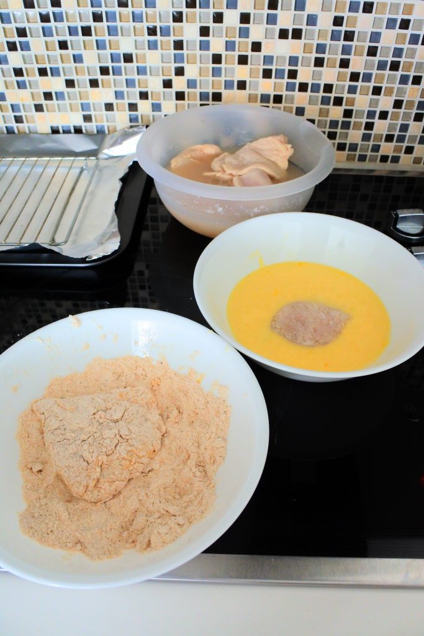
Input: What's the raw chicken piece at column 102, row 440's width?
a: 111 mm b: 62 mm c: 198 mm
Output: a
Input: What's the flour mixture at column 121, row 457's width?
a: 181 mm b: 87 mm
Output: a
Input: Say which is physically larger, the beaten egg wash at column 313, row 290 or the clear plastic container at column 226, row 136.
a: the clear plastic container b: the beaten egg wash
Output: a
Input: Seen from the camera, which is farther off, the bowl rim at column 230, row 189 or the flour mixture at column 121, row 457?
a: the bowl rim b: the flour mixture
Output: a
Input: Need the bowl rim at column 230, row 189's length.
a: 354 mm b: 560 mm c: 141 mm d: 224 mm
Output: d
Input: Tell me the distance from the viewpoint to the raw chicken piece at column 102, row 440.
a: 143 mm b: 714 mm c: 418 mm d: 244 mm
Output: b
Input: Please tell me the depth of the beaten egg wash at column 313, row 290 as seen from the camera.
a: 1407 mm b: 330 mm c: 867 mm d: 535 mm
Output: c
